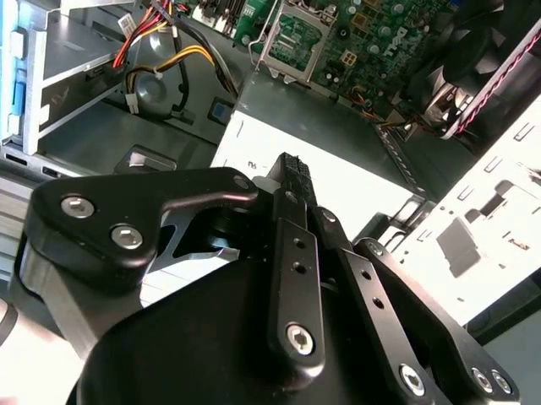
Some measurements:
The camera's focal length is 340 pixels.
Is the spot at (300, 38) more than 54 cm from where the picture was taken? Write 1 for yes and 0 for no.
0
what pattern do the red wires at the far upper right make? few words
twisted, like a rope
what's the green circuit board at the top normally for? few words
connecting a computer's components
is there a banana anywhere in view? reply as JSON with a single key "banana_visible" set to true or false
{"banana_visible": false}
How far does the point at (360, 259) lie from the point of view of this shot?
Depth: 10.1 cm.
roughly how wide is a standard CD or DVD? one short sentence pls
A standard CD or DVD is 12 cm across.
